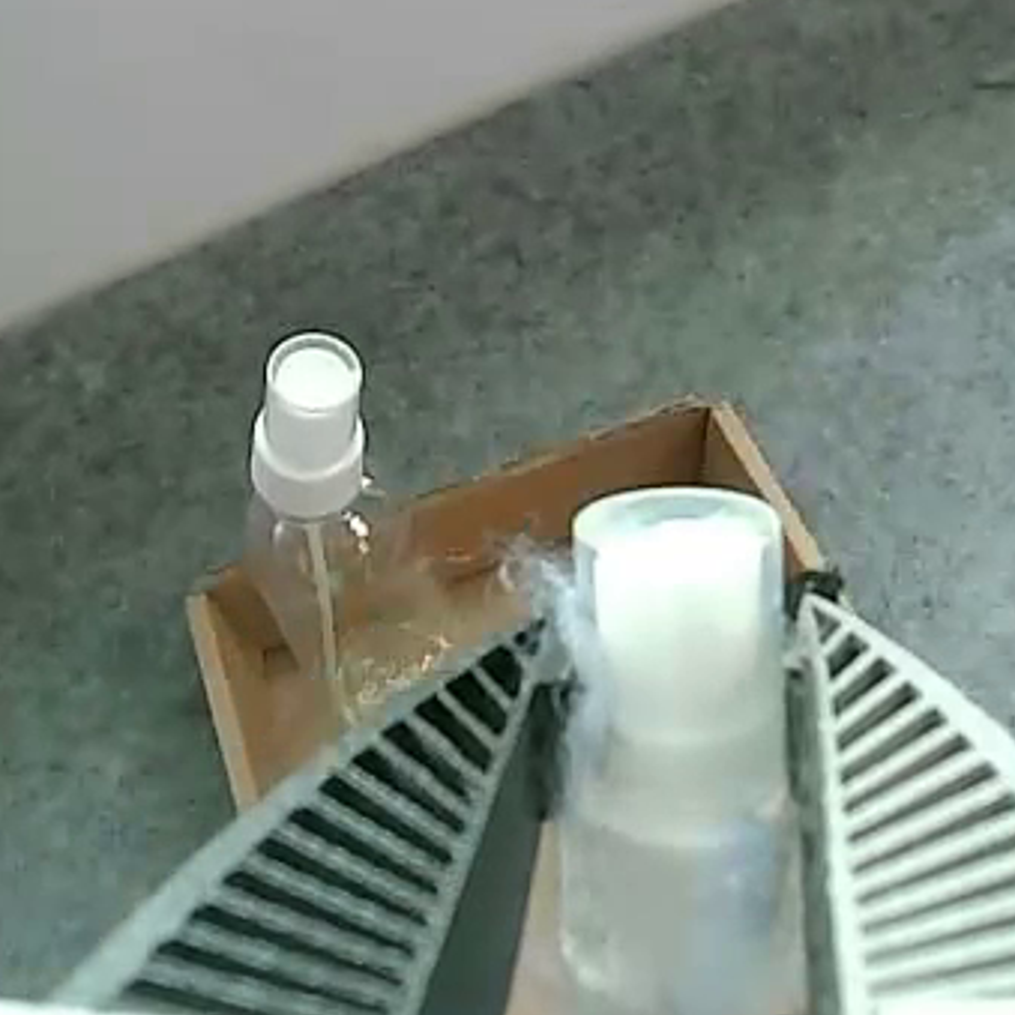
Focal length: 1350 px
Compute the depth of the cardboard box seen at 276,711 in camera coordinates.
37 cm.
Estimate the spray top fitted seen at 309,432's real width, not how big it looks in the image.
2 cm.
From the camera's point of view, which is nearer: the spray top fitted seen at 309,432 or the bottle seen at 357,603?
The spray top fitted.
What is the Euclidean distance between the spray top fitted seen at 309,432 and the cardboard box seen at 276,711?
14 cm.
